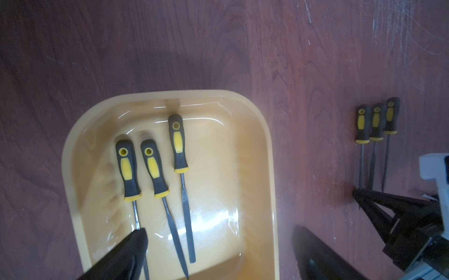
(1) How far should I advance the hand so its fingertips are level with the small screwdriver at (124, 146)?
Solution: 8.2cm
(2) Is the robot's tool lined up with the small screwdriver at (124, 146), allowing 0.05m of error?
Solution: no
